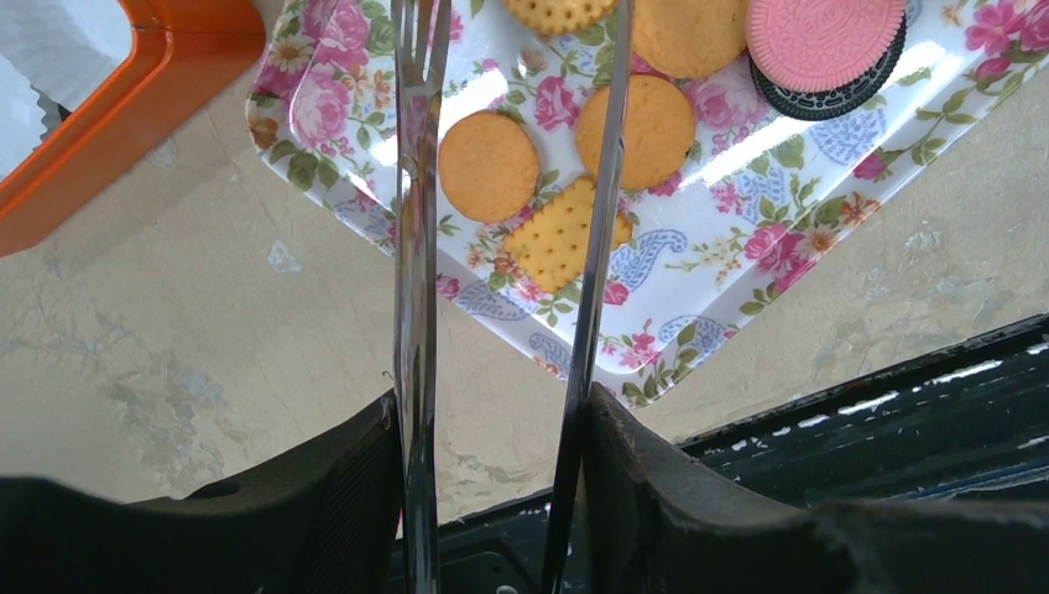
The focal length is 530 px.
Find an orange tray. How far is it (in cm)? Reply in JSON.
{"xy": [198, 37], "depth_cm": 17.7}
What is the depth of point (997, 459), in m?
0.242
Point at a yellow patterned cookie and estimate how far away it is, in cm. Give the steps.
Position in the image: (544, 244)
Edge pixels: (543, 207), (584, 257)
Size in pixels = sqrt((584 - 543)**2 + (257 - 207)**2) = 65 px
True size ~ 2.7 cm
Depth = focal length * true size / size in pixels = 530 * 2.7 / 65 = 22.0 cm
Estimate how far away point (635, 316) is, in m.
0.238
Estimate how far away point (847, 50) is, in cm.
16.3
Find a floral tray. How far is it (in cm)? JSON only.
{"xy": [784, 180], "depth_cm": 20.3}
